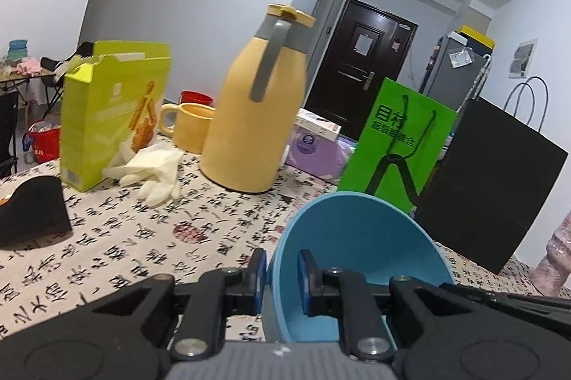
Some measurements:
<question>Left or right: which direction should I push the yellow mug to widen its gap from the photo's centre line?
(A) left
(B) right</question>
<answer>A</answer>
<question>If someone blew on the yellow mug from the side facing away from the middle of the photo, which way would it drift in the image, right or left?
(A) left
(B) right</question>
<answer>B</answer>
